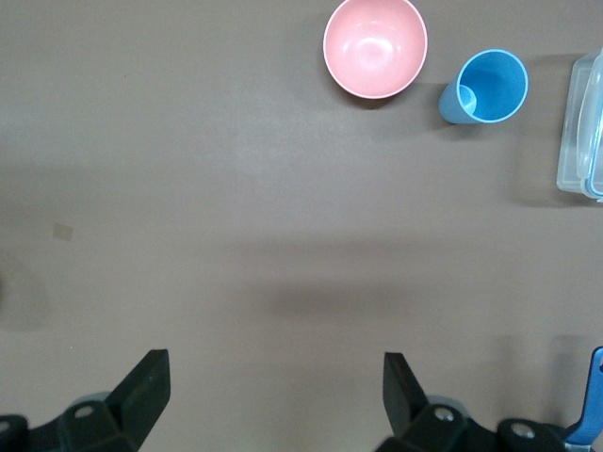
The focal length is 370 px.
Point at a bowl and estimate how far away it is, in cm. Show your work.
Location: (375, 38)
Edge pixels: (323, 49), (426, 49)
Size in pixels = 426 − 323 = 103 px
Physical size ≈ 13.2 cm
Depth = focal length × physical size ÷ size in pixels = 370 × 13.2 ÷ 103 = 47.4 cm
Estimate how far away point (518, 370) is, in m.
0.574
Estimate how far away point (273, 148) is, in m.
0.540
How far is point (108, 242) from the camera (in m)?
0.569
